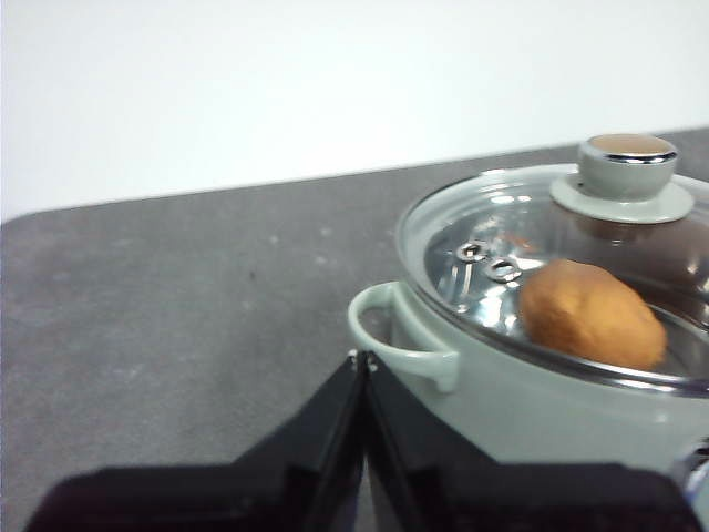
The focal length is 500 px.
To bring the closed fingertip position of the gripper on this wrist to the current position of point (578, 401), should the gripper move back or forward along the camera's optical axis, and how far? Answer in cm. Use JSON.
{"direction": "forward", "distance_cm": 7.1}

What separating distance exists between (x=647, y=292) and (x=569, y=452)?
19.4cm

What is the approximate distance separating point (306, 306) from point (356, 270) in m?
0.080

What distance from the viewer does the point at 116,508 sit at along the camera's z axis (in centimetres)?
5.2

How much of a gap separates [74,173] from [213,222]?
23.3 centimetres

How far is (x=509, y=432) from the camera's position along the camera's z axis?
0.231 metres

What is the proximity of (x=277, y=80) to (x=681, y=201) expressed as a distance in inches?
23.49

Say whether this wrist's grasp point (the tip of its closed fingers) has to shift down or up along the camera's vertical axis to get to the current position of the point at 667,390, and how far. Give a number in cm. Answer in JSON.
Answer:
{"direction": "down", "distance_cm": 2.0}

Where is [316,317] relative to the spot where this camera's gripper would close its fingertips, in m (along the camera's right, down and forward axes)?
(-0.044, 0.021, 0.344)

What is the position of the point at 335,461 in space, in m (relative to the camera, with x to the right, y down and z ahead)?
(-0.005, 0.032, 0.084)

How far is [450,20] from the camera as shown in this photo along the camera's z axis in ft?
2.413

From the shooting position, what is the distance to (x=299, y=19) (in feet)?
2.272

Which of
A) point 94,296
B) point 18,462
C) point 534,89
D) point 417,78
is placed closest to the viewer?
point 18,462

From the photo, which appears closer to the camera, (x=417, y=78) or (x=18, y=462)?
(x=18, y=462)

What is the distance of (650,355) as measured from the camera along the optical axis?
289 millimetres

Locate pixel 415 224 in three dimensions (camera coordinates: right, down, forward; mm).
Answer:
(34, -28, 327)

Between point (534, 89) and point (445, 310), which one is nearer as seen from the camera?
point (445, 310)

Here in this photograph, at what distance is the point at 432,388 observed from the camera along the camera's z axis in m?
0.261

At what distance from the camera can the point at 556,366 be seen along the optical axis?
20.4cm

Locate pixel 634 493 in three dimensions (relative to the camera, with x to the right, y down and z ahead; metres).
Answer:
(0.028, 0.024, 0.053)

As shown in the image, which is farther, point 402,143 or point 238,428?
point 402,143

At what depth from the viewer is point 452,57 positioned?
0.762 metres

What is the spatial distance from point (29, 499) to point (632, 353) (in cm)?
38.0

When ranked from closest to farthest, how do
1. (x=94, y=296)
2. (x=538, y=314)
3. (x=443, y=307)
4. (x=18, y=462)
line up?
(x=443, y=307), (x=538, y=314), (x=18, y=462), (x=94, y=296)

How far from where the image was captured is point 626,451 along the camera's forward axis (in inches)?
8.05

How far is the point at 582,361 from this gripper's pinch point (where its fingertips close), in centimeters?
10.9
